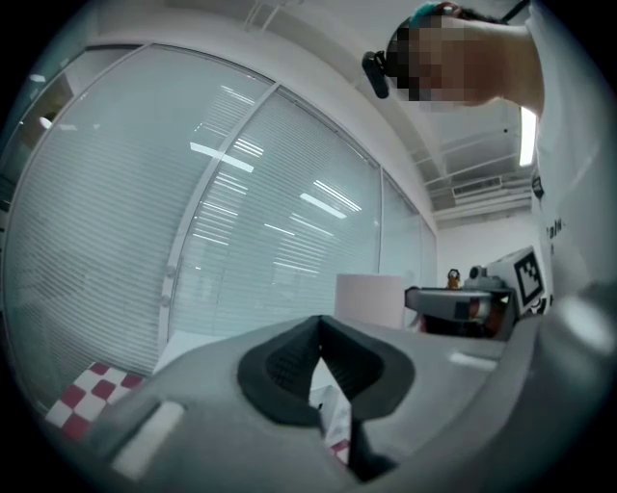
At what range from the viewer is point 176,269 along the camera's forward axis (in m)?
0.376

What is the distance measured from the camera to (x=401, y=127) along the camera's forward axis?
1716mm

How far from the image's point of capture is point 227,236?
1.636 ft

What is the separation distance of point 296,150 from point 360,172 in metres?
0.577

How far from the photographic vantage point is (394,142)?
1691 mm

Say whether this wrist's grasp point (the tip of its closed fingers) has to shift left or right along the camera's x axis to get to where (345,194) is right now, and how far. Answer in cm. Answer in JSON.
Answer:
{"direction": "right", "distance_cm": 21.9}

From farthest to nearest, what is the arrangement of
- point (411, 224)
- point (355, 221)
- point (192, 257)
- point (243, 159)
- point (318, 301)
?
point (411, 224) > point (355, 221) > point (318, 301) > point (243, 159) > point (192, 257)

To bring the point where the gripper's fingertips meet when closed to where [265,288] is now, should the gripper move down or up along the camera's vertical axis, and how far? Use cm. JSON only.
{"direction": "down", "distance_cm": 12.2}

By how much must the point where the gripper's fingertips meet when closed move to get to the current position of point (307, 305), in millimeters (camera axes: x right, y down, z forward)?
(-28, 235, 551)

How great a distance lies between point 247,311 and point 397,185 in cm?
181.7

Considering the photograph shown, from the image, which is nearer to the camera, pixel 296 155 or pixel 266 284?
pixel 266 284

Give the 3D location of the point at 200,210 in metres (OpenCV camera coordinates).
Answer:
(-0.402, -0.127, 0.444)

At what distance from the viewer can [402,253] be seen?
1.320 metres

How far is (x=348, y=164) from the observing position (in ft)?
3.238

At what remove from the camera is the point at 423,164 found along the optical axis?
2.150m

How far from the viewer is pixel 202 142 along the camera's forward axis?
44.4 cm

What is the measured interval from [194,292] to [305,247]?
19.40 inches

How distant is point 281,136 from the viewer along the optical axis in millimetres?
682

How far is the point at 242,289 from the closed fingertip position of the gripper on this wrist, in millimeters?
495

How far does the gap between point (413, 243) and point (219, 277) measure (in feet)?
6.225

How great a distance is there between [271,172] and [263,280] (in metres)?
0.491

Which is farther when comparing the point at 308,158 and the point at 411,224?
the point at 411,224

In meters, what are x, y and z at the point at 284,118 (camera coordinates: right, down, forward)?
(-0.159, -0.762, 0.704)

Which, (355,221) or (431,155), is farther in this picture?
(431,155)

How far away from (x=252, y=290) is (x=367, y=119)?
2013mm

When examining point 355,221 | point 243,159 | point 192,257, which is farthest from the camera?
point 355,221

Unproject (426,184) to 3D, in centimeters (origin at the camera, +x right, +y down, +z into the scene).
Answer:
(229.8, -121.9, 233.0)
